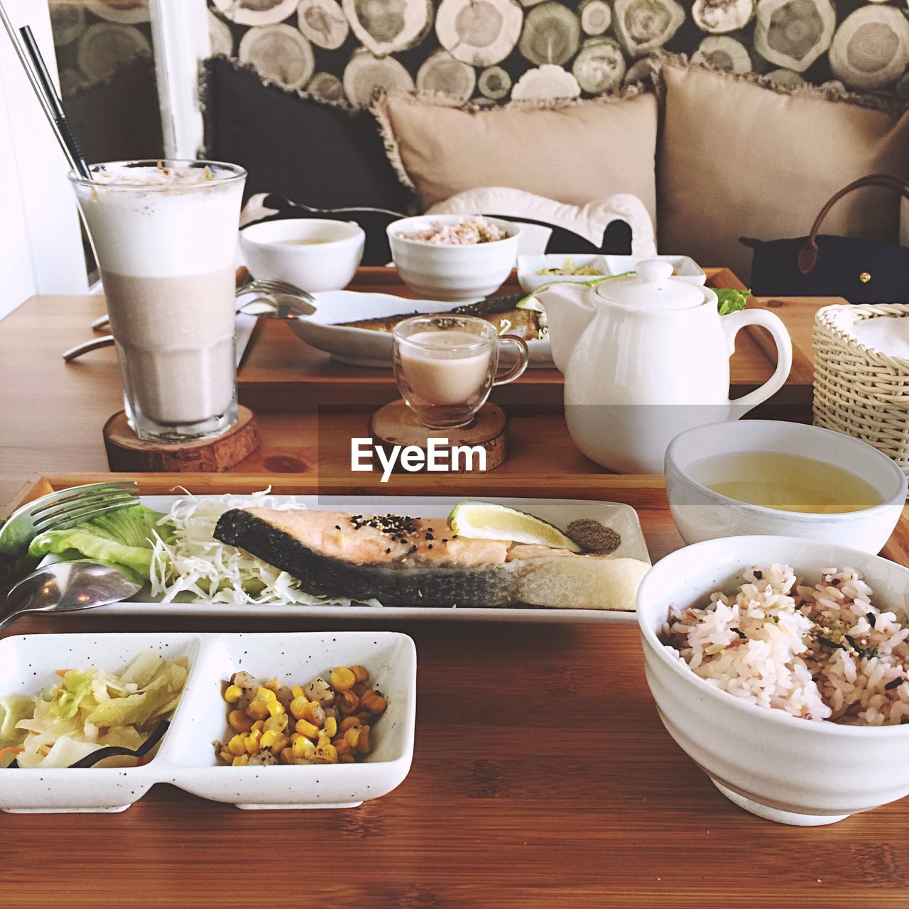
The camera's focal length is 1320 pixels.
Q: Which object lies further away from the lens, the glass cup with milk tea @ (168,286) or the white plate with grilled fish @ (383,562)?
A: the glass cup with milk tea
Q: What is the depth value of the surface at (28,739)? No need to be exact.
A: 57 centimeters
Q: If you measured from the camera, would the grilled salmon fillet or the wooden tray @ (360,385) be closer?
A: the grilled salmon fillet
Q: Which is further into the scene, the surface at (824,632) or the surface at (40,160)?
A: the surface at (40,160)
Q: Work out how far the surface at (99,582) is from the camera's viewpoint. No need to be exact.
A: 64 centimeters
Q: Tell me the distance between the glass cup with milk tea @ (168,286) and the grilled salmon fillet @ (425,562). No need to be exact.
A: 24 centimeters
